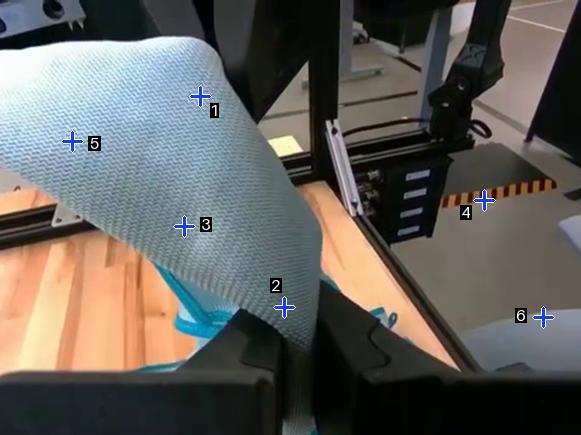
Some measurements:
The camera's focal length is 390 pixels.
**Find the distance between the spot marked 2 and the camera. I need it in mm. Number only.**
80

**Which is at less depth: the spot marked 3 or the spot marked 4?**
spot marked 3

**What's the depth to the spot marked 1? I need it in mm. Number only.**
71

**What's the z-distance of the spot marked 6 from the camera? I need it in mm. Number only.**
694

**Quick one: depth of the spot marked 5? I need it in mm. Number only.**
64

